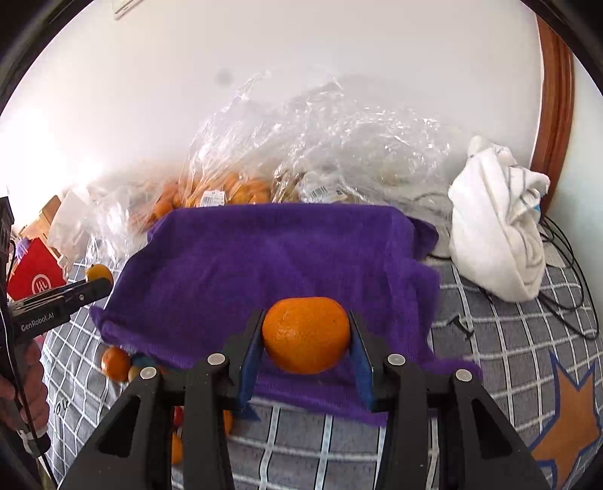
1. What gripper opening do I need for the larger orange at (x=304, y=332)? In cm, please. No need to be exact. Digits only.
4
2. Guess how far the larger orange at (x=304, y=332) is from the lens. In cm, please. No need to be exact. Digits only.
9
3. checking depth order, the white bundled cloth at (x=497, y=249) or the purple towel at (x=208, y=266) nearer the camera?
white bundled cloth
